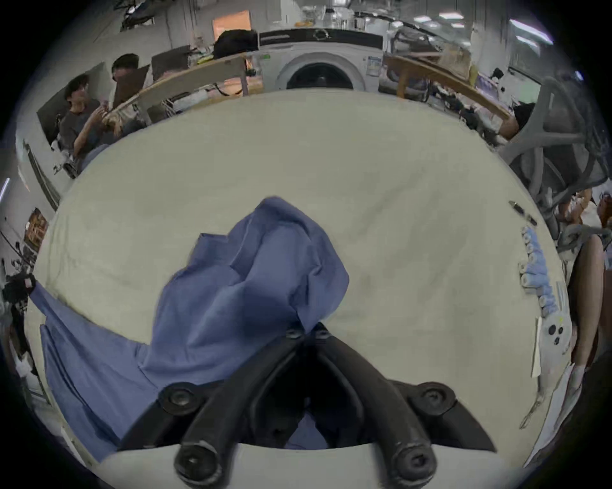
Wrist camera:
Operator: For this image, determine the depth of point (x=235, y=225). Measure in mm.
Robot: 153 mm
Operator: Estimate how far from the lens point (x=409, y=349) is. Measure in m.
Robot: 0.10 m
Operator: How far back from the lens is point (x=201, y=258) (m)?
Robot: 0.14 m
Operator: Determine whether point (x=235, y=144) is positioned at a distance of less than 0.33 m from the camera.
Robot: yes
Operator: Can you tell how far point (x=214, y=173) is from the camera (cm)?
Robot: 20 cm
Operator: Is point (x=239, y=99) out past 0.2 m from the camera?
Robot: yes
